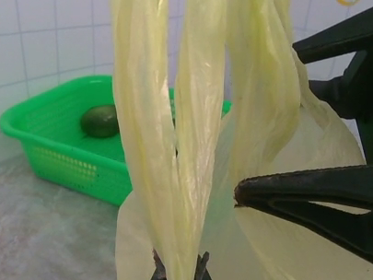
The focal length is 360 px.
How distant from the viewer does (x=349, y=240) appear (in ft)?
0.492

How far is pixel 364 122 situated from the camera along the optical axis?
190 mm

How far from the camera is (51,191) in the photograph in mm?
525

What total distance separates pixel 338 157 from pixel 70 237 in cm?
37.2

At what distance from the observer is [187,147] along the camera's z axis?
0.085 meters

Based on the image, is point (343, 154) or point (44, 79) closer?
point (343, 154)

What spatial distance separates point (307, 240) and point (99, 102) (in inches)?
22.35

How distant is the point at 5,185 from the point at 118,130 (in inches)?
8.61

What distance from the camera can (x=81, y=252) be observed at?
0.427m

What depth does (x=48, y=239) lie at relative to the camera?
0.442 m

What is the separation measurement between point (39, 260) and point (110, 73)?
0.414 m

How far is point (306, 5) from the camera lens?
0.710 m

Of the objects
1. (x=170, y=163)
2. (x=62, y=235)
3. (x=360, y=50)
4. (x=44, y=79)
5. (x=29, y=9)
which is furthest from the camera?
(x=44, y=79)

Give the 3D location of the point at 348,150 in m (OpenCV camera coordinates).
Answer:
(0.076, 0.005, 0.171)

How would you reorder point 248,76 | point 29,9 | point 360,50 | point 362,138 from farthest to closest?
1. point 29,9
2. point 362,138
3. point 360,50
4. point 248,76

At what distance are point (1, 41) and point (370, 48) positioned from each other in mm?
540

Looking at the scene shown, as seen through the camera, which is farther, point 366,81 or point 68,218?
point 68,218

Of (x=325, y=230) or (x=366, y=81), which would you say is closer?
(x=325, y=230)

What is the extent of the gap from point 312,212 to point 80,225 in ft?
1.248

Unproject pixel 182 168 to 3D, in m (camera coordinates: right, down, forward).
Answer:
(-0.001, 0.006, 0.083)

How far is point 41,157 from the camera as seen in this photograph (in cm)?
50.2

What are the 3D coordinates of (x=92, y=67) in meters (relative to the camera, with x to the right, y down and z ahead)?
(-0.179, -0.137, 0.684)

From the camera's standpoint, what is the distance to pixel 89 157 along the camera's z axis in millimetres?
439
